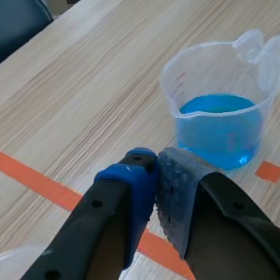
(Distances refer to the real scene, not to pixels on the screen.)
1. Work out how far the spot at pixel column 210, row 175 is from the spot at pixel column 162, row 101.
32 cm
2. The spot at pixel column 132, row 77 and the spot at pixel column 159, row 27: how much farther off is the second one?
7 cm
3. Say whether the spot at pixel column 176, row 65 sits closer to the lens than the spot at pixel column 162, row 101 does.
Yes
